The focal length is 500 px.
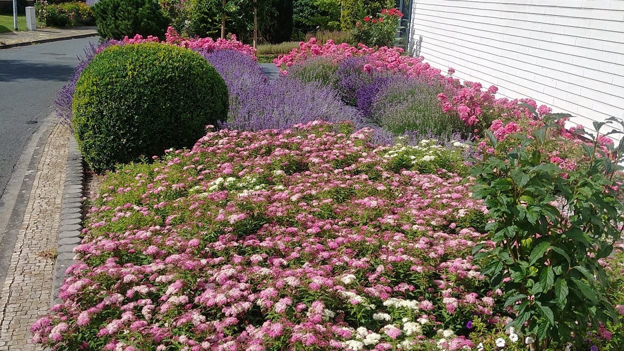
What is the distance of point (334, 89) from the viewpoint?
376 inches

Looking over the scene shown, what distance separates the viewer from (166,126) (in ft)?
20.8

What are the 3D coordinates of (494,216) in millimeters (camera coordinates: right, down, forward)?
(938, 212, 2555)

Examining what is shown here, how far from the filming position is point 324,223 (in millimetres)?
3816

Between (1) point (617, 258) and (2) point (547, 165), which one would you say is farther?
(1) point (617, 258)

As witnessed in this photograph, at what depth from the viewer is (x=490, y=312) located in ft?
9.73

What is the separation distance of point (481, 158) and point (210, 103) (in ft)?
11.5

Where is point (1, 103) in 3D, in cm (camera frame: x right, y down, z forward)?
(-662, -153, 1063)

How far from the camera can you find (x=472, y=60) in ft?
32.4

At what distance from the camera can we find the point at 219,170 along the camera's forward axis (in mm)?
5152

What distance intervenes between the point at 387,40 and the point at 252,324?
14.1 m

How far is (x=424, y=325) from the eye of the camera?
2.87 m

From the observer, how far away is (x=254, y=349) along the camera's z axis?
2492 millimetres

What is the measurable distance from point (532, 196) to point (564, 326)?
0.67 meters

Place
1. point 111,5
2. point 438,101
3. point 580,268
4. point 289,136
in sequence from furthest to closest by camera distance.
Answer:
point 111,5, point 438,101, point 289,136, point 580,268

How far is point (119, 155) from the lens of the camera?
6297 mm

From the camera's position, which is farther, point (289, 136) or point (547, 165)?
point (289, 136)

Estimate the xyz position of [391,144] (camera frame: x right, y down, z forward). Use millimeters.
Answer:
(1017, -392, 6348)

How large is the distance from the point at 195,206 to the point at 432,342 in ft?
7.41

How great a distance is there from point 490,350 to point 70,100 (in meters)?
7.62

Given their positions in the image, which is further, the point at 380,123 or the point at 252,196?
the point at 380,123

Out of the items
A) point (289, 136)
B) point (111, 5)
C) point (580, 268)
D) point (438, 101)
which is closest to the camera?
point (580, 268)

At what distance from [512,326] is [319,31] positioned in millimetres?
20704
